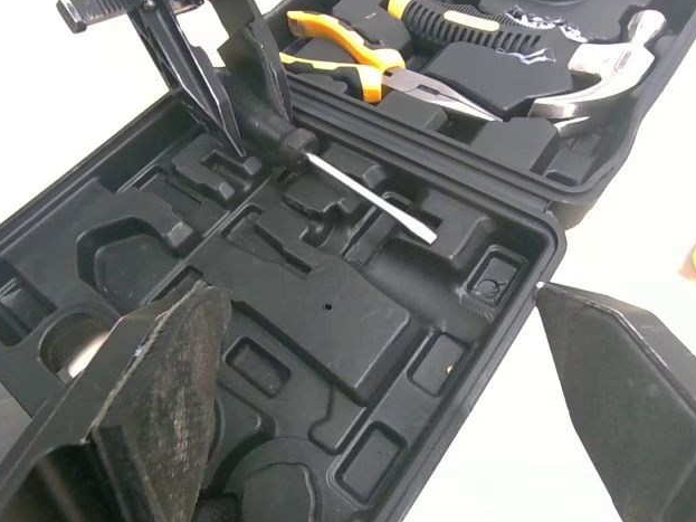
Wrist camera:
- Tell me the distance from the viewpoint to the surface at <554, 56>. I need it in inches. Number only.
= 8.8
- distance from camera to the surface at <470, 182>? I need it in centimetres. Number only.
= 18.1
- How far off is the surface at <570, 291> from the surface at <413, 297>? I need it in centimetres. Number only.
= 9.0
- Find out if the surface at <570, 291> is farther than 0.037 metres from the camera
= yes
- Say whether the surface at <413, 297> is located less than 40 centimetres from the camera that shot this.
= yes
